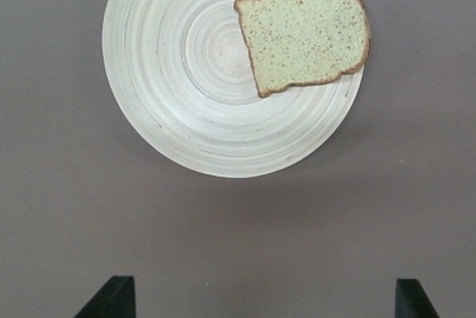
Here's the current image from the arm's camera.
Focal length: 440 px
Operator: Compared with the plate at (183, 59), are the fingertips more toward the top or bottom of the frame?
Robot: bottom
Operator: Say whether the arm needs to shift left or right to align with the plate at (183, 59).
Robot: left
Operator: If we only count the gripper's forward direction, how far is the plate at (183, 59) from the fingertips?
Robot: 37.7 cm
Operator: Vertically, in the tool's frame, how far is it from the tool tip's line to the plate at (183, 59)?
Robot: up by 10.2 cm
